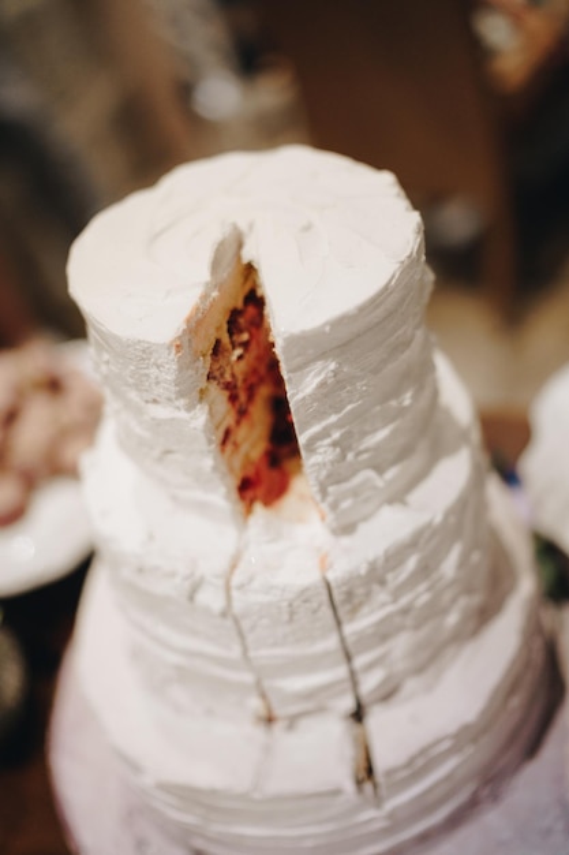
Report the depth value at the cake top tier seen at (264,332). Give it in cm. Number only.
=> 61.9
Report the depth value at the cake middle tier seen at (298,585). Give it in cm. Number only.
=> 58.6
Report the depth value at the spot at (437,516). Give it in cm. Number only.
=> 60.3
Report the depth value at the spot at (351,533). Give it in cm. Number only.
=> 60.3
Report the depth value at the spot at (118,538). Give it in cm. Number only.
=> 62.3
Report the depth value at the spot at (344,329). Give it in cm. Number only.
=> 54.4
